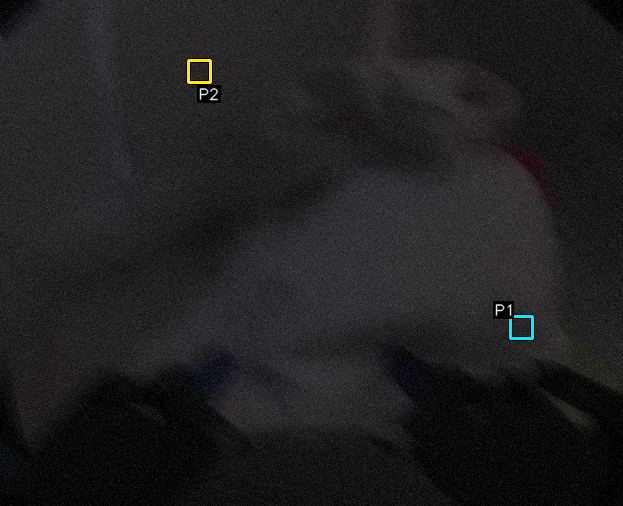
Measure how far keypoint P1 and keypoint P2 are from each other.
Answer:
Somewhere around 37.5 centimeters.
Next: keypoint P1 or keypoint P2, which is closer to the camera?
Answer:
Looks like keypoint P1.
